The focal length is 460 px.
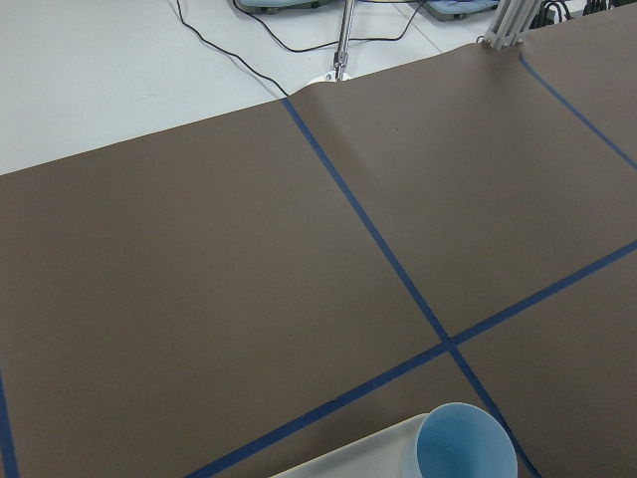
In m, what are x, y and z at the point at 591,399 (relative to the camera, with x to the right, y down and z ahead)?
(0.270, 0.157, 0.457)

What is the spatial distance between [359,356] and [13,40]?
837mm

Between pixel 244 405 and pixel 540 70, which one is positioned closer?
pixel 244 405

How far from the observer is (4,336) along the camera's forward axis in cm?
43.9

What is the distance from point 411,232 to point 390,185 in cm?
7.2

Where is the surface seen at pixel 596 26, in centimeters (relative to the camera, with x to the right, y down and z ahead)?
(50.0, -38.8, 82.9)

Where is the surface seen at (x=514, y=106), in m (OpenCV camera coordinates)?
(0.290, -0.202, 0.688)

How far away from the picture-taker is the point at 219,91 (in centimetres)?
80.3

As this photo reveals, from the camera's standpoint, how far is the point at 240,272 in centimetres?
49.9

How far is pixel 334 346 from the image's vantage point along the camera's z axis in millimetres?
464

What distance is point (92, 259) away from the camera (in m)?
0.491

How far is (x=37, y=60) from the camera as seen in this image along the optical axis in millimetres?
799

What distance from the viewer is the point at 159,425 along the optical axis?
0.410 meters

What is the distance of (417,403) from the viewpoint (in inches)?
17.36

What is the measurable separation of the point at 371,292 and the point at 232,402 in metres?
0.181

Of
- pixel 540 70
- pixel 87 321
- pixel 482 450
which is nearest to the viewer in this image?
pixel 482 450

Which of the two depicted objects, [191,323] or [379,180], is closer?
[191,323]

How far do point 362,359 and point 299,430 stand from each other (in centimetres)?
9.1

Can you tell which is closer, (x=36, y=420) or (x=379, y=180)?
(x=36, y=420)

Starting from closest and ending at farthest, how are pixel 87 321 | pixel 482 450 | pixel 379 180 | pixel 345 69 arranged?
pixel 482 450
pixel 87 321
pixel 379 180
pixel 345 69

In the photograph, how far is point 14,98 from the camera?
74.6cm

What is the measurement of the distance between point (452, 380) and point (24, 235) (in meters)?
0.474

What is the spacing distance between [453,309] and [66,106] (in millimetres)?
675
